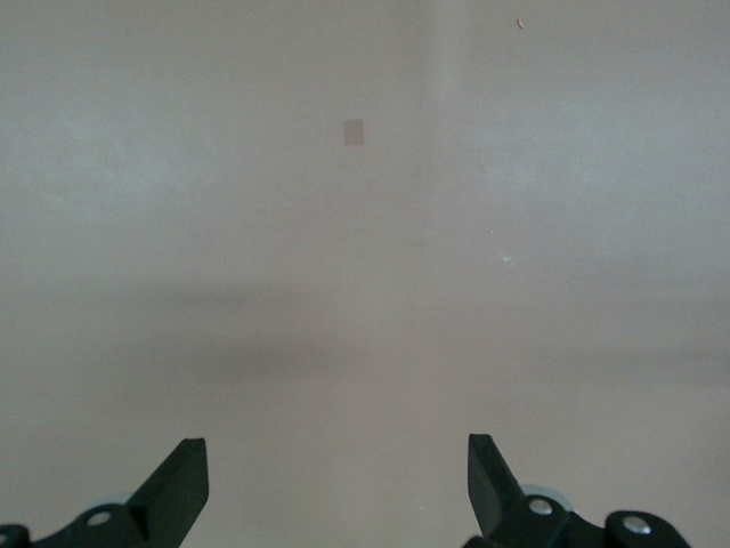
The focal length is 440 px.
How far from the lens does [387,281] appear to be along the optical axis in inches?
22.24

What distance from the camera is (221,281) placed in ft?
1.887

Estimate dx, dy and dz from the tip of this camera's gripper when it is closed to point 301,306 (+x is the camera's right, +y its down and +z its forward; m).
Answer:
(-0.076, -0.026, 0.411)

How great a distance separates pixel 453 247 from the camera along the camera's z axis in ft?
1.820

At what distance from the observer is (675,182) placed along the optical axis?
0.531 metres

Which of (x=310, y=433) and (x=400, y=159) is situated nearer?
(x=400, y=159)

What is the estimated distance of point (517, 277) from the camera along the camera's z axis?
21.93 inches

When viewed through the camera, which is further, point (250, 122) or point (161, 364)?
point (161, 364)

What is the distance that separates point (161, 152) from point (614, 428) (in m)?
0.688

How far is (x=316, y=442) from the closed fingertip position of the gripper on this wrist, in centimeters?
47.3

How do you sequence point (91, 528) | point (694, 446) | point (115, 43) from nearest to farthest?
point (91, 528)
point (115, 43)
point (694, 446)

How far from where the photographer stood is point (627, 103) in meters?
0.519

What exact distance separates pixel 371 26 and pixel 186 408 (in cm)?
54.5

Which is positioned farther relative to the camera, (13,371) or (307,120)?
(13,371)

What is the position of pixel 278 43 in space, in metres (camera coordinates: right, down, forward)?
(-0.107, -0.281, 0.526)

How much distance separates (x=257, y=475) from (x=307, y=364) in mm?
180

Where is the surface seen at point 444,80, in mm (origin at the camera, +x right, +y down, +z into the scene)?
(90, -236, 524)

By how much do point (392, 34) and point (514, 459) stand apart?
56.4 cm

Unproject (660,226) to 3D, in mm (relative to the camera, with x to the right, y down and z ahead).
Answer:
(360, -64, 539)

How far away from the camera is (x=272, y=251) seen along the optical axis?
0.566m

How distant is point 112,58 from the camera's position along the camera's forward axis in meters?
0.537

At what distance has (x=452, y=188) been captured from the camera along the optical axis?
21.41 inches

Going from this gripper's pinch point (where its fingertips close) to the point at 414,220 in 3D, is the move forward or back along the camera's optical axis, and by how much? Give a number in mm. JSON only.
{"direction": "forward", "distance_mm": 388}

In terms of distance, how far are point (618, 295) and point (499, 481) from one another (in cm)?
52.2

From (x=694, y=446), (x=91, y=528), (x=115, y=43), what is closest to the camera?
(x=91, y=528)

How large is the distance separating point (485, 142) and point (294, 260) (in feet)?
0.909

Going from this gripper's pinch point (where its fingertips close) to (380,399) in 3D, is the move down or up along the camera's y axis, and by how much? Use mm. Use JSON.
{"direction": "down", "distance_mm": 98}
